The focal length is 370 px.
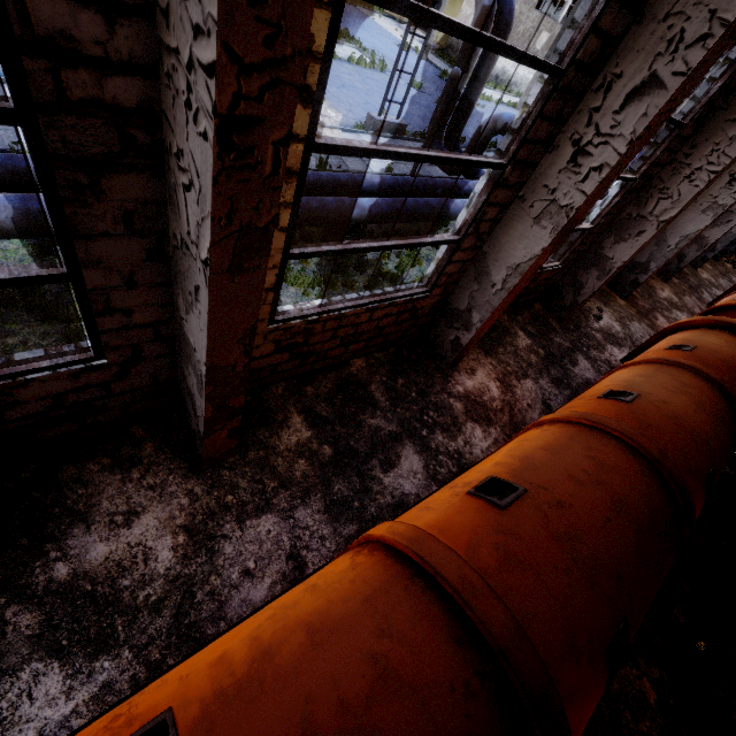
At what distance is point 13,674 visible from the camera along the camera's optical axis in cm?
306

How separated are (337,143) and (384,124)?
46.4ft

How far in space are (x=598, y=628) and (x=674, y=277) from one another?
1821cm

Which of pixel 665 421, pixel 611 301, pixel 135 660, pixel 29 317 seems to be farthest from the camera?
pixel 611 301

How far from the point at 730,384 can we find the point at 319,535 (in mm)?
6924

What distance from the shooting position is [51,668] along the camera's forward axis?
3139mm

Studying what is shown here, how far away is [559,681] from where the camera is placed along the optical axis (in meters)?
2.44

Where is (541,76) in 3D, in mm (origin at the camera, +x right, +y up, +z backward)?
(1896, 3194, -4031)

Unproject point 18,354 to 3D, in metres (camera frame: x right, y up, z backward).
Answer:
(-3.07, 0.12, -3.23)

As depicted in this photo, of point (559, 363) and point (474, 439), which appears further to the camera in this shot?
point (559, 363)

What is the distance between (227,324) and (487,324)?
4719 millimetres

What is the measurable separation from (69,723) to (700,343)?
33.7 feet

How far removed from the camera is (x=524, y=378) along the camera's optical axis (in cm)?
788

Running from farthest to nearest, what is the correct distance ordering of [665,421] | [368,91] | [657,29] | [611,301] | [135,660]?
1. [368,91]
2. [611,301]
3. [665,421]
4. [657,29]
5. [135,660]

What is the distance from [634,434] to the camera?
4273 mm

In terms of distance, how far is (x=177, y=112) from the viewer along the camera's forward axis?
2010 millimetres

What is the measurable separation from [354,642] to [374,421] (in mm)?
3684

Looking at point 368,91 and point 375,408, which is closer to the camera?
point 375,408

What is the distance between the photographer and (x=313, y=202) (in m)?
7.54

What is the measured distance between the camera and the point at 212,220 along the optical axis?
205 centimetres

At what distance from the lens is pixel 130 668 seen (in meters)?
3.28

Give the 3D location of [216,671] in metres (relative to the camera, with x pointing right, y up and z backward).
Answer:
(-0.91, -1.82, -2.21)

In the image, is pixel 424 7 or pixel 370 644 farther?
pixel 424 7
